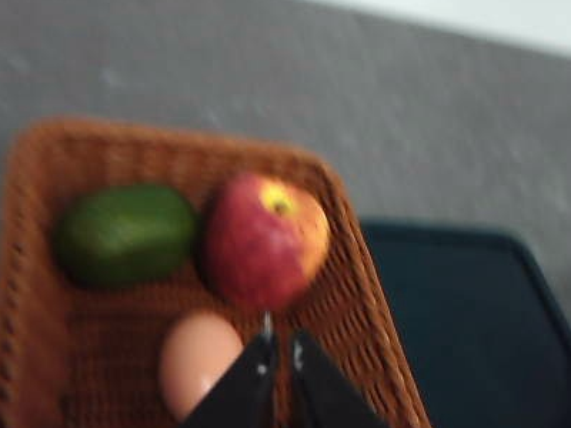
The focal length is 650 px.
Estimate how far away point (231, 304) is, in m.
0.374
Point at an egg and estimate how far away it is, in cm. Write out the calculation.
Position in the image: (201, 345)
Opposite edges: (161, 393), (223, 320)
Apparent size = sqrt((223 - 161)^2 + (393 - 320)^2) = 96 px
Actual size: about 4.7 cm
Distance = focal length * actual size / apparent size = 650 * 4.7 / 96 = 31.8 cm
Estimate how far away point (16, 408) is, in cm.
25.5
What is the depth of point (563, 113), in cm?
74.2
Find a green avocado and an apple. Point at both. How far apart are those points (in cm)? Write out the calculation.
Green avocado: pixel (122, 236), depth: about 33.4 cm
Apple: pixel (267, 228), depth: about 34.5 cm
Difference in the image plane: about 7.5 cm
Depth difference = 34.5 - 33.4 = 1.1 cm
Straight-line distance = sqrt(difference in the image plane^2 + depth difference^2) = sqrt(7.5^2 + 1.1^2) = 7.6 cm
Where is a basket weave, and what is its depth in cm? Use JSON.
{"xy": [72, 414], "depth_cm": 31.3}
